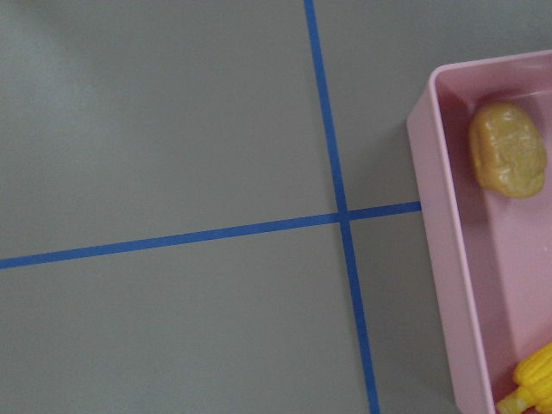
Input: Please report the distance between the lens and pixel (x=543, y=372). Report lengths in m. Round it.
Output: Depth: 0.37 m.
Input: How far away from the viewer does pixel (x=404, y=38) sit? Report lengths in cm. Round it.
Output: Estimated at 42 cm.
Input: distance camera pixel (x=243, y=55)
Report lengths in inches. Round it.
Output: Pixel (x=243, y=55) sits about 17 in away.
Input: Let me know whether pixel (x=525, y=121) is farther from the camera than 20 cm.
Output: yes
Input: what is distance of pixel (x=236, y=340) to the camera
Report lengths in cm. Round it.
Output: Maybe 42 cm.
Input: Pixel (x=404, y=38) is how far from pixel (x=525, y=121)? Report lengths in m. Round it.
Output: About 0.15 m, straight-line.
